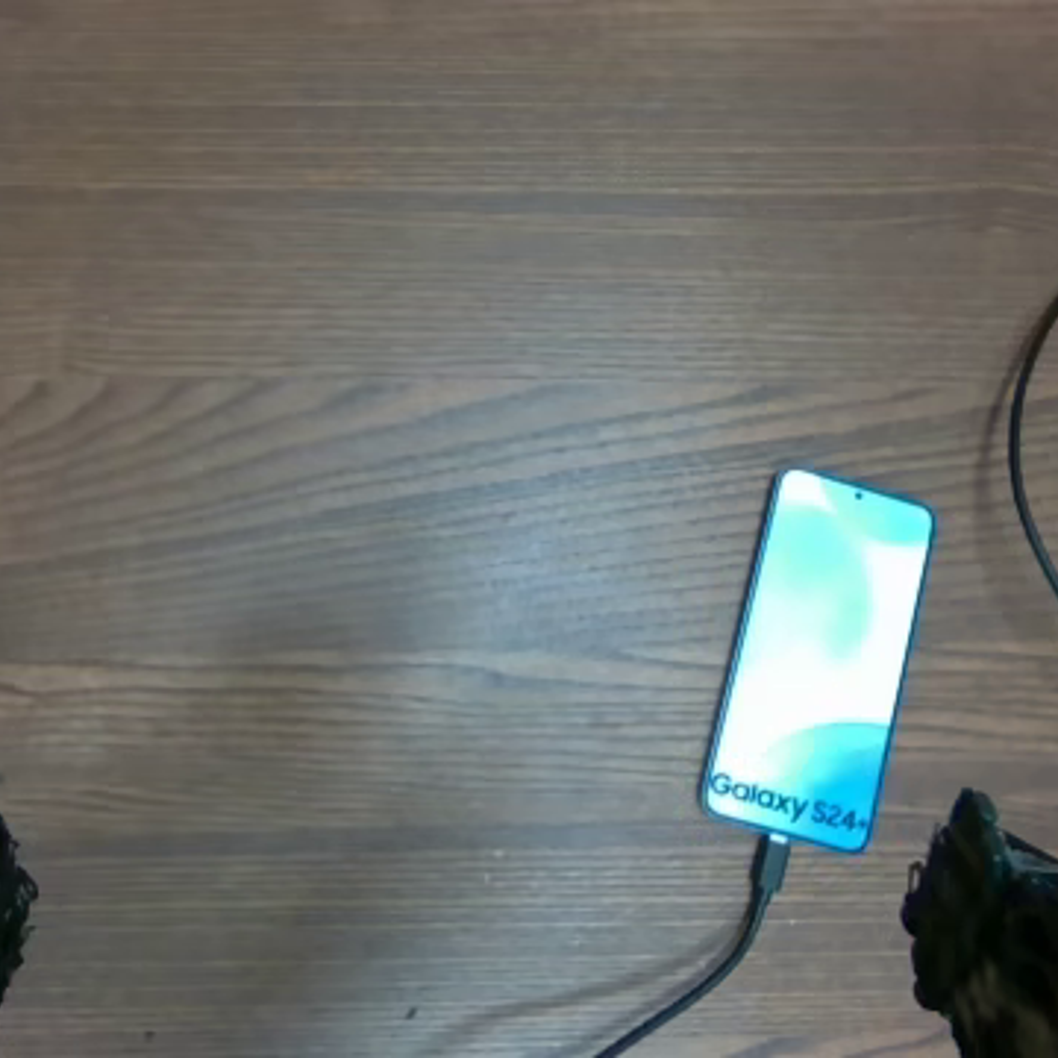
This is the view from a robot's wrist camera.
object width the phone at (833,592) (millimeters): 76
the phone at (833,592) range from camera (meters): 0.42
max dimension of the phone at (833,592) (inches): 6
